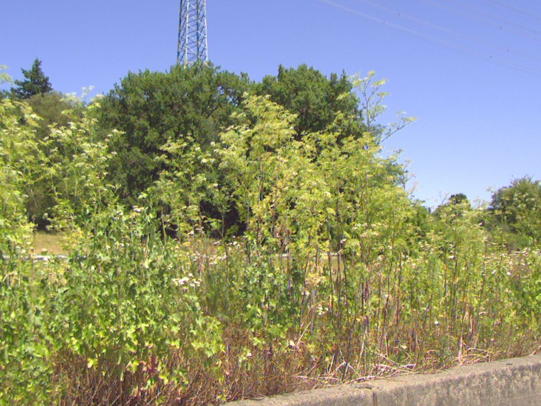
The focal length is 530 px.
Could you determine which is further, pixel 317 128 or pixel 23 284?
pixel 317 128

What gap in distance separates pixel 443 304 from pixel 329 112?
4.90 feet

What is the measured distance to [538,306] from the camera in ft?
16.7

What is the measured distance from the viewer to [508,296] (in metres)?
5.08

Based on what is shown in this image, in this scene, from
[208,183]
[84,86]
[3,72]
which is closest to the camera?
[3,72]

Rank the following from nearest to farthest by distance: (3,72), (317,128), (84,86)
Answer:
1. (3,72)
2. (84,86)
3. (317,128)

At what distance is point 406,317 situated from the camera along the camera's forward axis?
3795mm

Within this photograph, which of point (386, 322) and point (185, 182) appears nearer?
point (185, 182)

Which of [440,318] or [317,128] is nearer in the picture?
[317,128]

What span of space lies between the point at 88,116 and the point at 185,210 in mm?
1193

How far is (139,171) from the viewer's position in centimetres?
4818

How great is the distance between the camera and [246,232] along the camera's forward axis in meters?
2.98

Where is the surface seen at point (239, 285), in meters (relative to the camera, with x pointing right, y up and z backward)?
(-0.16, -0.41, -2.72)

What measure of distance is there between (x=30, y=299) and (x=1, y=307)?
23.5 inches

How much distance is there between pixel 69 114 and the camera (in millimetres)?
2809

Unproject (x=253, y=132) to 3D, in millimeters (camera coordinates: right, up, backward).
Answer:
(-101, 357, -2861)

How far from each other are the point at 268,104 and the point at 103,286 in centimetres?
140

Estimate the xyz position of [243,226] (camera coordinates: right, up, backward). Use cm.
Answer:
(-16, -13, -298)

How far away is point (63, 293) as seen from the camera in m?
2.13

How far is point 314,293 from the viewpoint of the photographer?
3740mm

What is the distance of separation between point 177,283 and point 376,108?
5.31 ft

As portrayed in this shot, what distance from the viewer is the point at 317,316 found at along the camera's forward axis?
3641 mm

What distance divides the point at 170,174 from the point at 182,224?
45 cm
